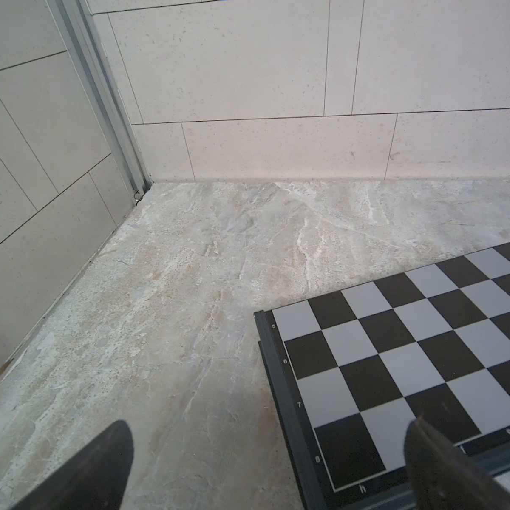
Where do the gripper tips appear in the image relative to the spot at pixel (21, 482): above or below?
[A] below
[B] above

B

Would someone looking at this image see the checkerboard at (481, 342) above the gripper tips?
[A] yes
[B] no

A

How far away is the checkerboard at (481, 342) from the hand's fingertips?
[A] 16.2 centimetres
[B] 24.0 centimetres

A

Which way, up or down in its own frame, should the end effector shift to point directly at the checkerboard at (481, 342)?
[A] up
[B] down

B

